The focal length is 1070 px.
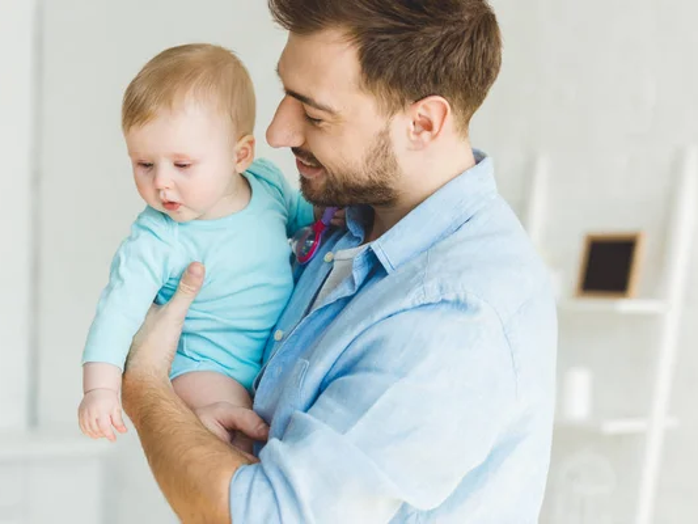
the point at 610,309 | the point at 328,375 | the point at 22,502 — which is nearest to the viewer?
the point at 328,375

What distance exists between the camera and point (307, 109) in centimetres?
145

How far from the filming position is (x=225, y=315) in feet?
5.32

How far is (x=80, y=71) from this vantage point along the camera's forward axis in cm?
369

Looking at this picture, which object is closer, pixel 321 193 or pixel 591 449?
pixel 321 193

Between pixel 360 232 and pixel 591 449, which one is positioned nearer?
pixel 360 232

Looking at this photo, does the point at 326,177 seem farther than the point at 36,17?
No

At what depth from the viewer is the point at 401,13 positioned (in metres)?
1.44

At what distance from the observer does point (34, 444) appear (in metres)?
3.51

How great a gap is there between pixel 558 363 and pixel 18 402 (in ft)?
6.10

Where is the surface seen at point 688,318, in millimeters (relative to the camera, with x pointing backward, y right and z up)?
(-3020, 959, -161)

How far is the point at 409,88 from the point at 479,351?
422mm

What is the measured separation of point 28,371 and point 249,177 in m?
2.31

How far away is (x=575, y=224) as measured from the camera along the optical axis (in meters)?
3.37

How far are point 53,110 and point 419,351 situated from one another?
2771 millimetres

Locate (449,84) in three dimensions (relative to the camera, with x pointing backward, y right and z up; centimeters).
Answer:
(-149, 14, 25)

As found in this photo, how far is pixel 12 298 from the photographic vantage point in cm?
369

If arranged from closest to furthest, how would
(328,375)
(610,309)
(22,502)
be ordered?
(328,375) < (610,309) < (22,502)

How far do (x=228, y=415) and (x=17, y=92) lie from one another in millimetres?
2489

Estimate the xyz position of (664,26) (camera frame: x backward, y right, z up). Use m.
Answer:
(-3.10, 0.92, 0.68)

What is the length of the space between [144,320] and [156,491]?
237 cm

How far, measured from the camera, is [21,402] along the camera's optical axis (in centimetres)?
373

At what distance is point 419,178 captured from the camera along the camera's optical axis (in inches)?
58.4
